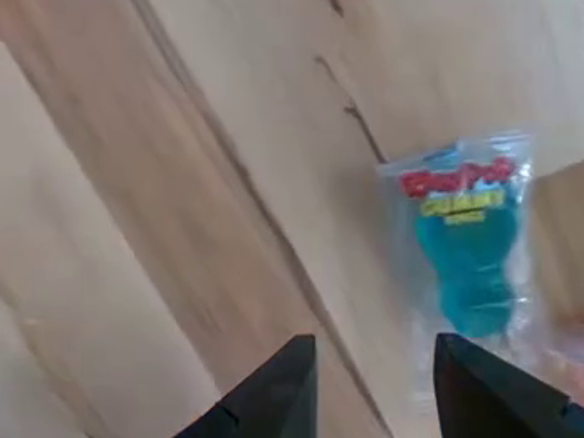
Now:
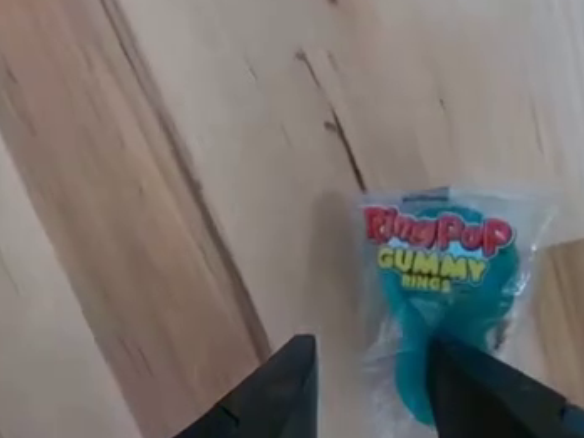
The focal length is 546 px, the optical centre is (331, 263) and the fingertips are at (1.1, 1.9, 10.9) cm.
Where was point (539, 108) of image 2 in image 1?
[511, 78]
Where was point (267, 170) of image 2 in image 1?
[300, 150]
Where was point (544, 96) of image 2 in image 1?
[514, 68]
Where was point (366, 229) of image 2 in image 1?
[405, 189]
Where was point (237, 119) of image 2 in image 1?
[271, 113]
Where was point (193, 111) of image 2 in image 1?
[233, 109]
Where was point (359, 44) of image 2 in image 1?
[365, 44]
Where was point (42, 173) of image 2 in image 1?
[109, 175]
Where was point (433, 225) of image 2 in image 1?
[458, 173]
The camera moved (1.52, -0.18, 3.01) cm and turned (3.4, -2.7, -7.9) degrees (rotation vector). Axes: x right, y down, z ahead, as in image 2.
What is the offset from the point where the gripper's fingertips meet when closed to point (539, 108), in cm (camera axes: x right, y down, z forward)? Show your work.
Match in image 1: (511, 78)
Lens distortion: small
Corrected for the turn = (511, 78) rotated by (-3.4, 2.7, 7.9) degrees = (558, 138)
Disparity in y = 138 - 108 = 30 px
Pixels from centre = 138 - 263 = -125 px
Depth = (focal length · move down - pixels from centre · move ahead) / disparity = (546 · (-0.18) - (-125) · 3.01) / 30 = (-98.28 - (-376.25)) / 30 = 277.97 / 30 = 9.3 cm
Right of the camera = (x - centre x) · depth / focal length = (539 - 331) · 9.3 / 546 = 3.5 cm
Down from the camera = (y - centre y) · depth / focal length = (108 - 263) · 9.3 / 546 = -2.6 cm
Offset = (right, down, depth) - fingertips = (3.5, -2.6, 9.3) - (1.1, 1.9, 10.9) = (2.4, -4.5, -1.6) cm
Would closing now pinch that exact spot? no
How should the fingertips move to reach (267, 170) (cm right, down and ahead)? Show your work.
Match in image 1: (300, 150)
Lens distortion: small
Corrected for the turn = (300, 150) rotated by (-3.4, 2.7, 7.9) degrees = (339, 182)
Disparity in x = 339 - 267 = 72 px
Pixels from centre = 339 - 331 = 8 px
Depth = (focal length · move right - pixels from centre · move ahead) / disparity = (546 · 1.52 - 8 · 3.01) / 72 = (829.92 - 24.08) / 72 = 805.84 / 72 = 11.2 cm
Right of the camera = (x - centre x) · depth / focal length = (267 - 331) · 11.2 / 546 = -1.3 cm
Down from the camera = (y - centre y) · depth / focal length = (170 - 263) · 11.2 / 546 = -1.9 cm
Offset = (right, down, depth) - fingertips = (-1.3, -1.9, 11.2) - (1.1, 1.9, 10.9) = (-2.4, -3.8, 0.3) cm
Would closing now pinch that exact spot? no
